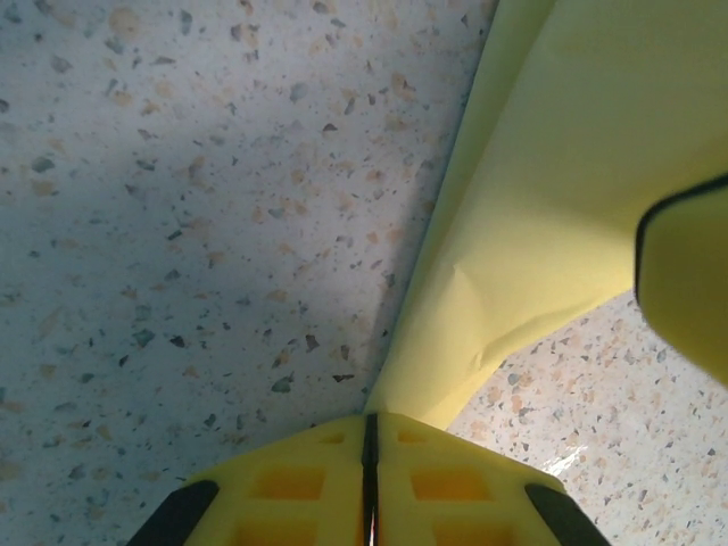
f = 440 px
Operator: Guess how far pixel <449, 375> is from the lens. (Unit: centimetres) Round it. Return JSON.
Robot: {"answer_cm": 10}
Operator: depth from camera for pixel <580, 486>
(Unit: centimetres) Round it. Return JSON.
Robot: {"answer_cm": 11}
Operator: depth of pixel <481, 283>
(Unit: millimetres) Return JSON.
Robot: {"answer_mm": 94}
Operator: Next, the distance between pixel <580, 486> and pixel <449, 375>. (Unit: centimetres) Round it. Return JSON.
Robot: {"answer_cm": 5}
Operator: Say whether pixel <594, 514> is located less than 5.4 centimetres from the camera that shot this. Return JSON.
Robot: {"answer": false}
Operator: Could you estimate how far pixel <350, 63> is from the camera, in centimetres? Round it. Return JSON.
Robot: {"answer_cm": 8}
